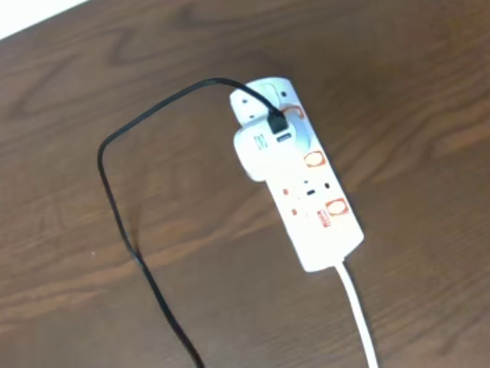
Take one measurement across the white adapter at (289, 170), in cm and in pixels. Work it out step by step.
Actual span ~ 20.5 cm
Edges: (248, 83), (334, 264)
Span in the image = sqrt((334 - 248)**2 + (264 - 83)**2) = 200 px
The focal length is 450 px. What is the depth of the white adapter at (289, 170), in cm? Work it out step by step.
Distance from the camera = focal length * actual span / span in the image = 450 * 20.5 / 200 = 46.1 cm
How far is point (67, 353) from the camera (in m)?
0.469
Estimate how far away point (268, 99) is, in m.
0.460
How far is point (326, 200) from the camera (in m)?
0.439
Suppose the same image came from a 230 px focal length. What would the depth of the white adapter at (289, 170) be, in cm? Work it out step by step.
Distance from the camera = focal length * actual span / span in the image = 230 * 20.5 / 200 = 23.6 cm
